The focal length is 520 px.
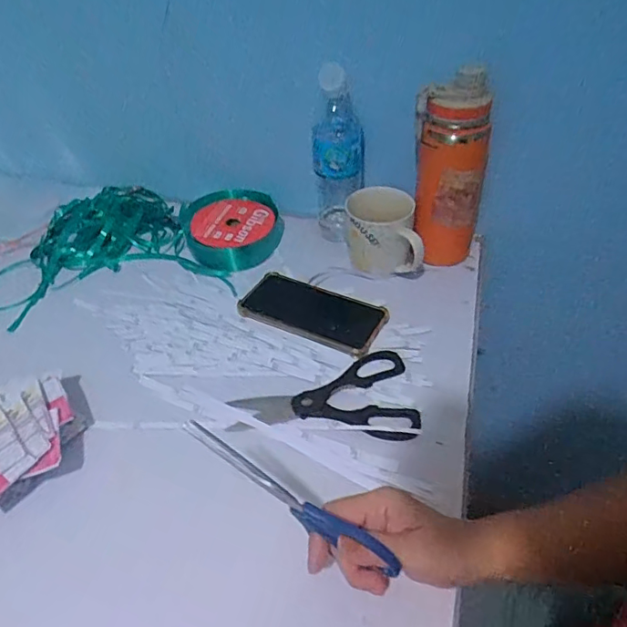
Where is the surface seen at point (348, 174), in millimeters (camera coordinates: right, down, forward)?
(45, -178, 665)

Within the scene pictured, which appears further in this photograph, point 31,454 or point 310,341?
point 310,341

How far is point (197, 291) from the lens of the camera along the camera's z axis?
0.67 m

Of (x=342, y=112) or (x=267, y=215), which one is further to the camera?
(x=267, y=215)

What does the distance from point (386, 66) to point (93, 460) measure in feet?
1.62

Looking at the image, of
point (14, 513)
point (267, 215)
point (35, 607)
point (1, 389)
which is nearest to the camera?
point (35, 607)

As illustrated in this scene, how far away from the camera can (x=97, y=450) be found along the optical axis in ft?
1.66

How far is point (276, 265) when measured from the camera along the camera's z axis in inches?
26.82

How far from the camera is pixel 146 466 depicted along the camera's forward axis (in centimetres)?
49.0

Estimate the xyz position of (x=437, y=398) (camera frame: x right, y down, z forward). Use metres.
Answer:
(0.126, 0.087, 0.530)

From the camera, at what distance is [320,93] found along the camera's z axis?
2.025 ft

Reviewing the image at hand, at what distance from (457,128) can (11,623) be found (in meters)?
0.62

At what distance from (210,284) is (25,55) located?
0.42m

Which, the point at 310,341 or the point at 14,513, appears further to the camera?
the point at 310,341

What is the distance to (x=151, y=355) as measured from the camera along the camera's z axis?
589mm

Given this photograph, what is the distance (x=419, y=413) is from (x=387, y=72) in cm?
35.9

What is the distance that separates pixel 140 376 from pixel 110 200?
0.36 meters

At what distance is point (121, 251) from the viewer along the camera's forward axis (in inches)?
28.59

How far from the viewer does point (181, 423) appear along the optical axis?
523 mm

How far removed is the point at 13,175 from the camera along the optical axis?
0.86 metres

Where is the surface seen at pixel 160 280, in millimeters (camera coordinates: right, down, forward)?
(-202, -44, 689)

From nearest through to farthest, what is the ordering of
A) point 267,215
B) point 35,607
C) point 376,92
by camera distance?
point 35,607 < point 376,92 < point 267,215

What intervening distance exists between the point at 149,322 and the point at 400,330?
0.982 ft
